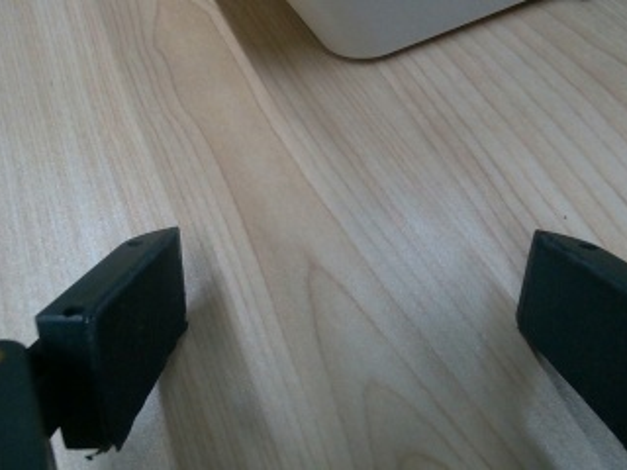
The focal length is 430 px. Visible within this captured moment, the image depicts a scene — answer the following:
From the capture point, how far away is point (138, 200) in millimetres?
117

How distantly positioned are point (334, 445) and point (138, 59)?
0.133m

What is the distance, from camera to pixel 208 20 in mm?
152

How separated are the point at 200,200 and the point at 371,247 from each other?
4.8 centimetres

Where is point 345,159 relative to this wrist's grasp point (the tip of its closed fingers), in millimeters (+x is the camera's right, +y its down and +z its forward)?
(2, -28, 11)

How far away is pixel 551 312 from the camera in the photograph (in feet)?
0.263

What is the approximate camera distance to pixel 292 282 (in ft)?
0.347

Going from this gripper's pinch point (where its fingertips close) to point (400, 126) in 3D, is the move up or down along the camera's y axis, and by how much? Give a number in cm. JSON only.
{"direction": "up", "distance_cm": 3.9}

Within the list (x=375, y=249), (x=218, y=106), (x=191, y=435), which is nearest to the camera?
(x=191, y=435)

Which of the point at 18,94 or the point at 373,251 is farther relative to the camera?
the point at 18,94

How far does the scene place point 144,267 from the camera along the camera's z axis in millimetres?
72

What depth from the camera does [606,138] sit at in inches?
5.01

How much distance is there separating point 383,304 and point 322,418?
30 mm

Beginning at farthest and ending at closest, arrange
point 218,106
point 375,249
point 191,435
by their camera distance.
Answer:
1. point 218,106
2. point 375,249
3. point 191,435

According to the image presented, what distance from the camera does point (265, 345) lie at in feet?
0.323

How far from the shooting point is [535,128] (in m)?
0.129

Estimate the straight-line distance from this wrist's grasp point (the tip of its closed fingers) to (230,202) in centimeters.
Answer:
3.4

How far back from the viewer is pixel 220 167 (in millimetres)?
122

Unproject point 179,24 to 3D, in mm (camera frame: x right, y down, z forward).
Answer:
(-48, -75, 151)

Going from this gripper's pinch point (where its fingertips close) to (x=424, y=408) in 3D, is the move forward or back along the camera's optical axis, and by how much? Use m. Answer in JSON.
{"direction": "back", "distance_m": 0.020}

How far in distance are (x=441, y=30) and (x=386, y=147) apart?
0.164ft

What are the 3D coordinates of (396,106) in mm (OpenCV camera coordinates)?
(26, -40, 133)

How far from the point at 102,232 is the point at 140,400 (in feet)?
0.187

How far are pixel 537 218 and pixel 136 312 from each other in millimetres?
101

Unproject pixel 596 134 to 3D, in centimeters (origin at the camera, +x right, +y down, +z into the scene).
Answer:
(8.5, -3.0, 12.8)

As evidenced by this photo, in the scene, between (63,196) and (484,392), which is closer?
(484,392)
